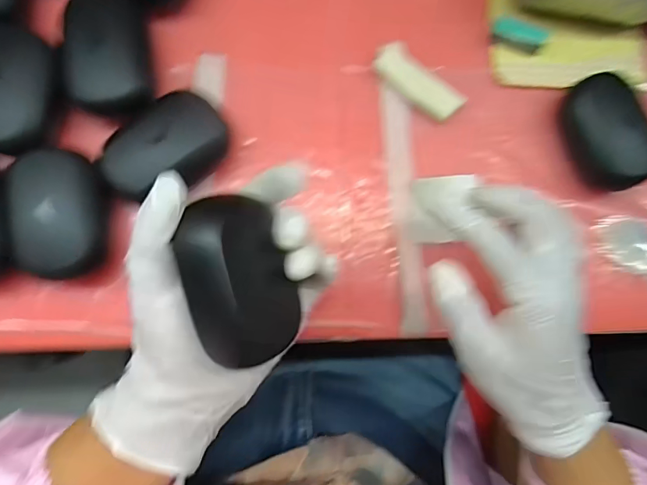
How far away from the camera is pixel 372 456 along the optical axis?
283mm

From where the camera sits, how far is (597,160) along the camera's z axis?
0.948ft

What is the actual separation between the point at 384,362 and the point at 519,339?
23.5 centimetres

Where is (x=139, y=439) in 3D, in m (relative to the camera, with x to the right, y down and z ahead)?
(-0.090, 0.097, 0.204)

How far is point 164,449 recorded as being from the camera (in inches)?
8.21

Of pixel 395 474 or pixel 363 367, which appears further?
pixel 363 367

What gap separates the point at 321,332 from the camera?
0.958 feet

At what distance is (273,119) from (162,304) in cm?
17.1

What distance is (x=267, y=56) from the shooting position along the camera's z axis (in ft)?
1.037

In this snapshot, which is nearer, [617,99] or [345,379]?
[617,99]

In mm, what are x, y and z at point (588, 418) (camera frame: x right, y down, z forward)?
(148, 98, 223)

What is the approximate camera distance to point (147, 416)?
0.669 feet

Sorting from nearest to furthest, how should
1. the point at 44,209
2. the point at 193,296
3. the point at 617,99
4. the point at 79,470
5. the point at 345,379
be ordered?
the point at 193,296 → the point at 79,470 → the point at 44,209 → the point at 617,99 → the point at 345,379

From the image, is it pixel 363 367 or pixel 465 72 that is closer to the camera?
pixel 465 72

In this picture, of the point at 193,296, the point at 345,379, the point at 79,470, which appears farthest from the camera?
the point at 345,379

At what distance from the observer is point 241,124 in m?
0.303

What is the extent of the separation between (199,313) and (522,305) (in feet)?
0.528

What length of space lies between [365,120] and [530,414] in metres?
0.220

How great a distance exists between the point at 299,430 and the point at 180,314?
6.88 inches

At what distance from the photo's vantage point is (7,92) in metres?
0.267

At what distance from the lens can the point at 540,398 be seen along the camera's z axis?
0.209 m

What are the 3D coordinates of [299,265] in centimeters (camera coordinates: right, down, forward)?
(-1.2, 1.1, 20.0)

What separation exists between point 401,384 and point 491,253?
0.807ft
